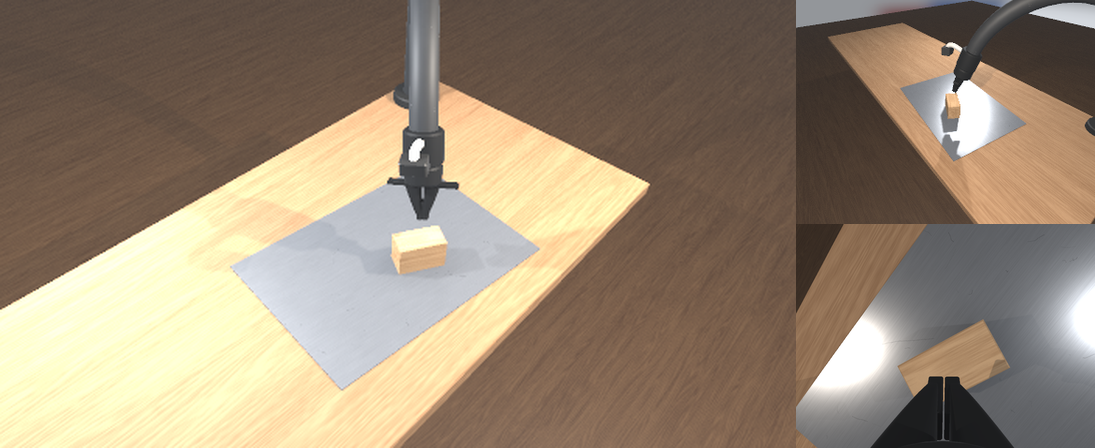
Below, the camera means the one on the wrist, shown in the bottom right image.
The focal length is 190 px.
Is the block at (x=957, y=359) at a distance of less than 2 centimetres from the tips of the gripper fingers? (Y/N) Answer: N.
